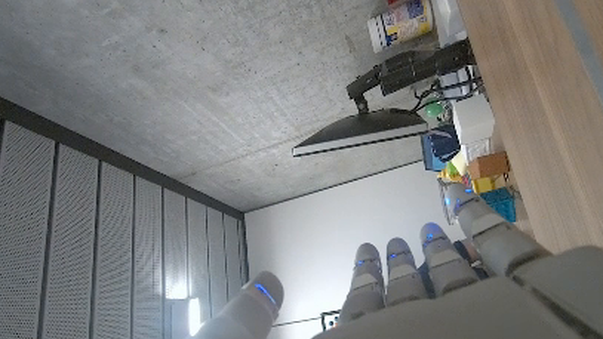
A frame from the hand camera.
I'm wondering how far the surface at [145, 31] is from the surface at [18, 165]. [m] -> 0.71
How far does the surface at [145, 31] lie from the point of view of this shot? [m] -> 1.19
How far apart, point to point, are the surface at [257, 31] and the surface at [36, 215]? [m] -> 1.07
